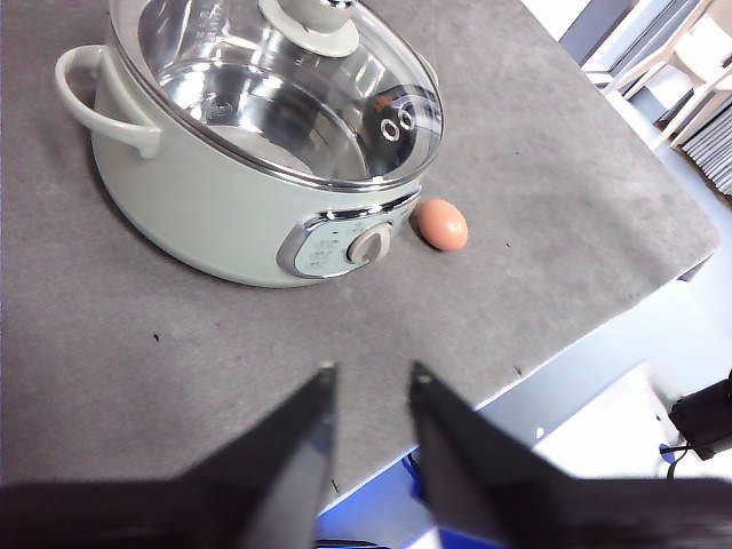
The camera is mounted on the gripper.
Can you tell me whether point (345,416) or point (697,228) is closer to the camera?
Pretty sure it's point (345,416).
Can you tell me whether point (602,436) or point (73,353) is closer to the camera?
Pretty sure it's point (73,353).
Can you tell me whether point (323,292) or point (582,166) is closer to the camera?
Pretty sure it's point (323,292).
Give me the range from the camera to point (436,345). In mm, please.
I'd say 462 millimetres.
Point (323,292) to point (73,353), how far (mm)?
Roughly 186 millimetres.
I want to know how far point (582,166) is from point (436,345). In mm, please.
Around 458 millimetres, point to point.
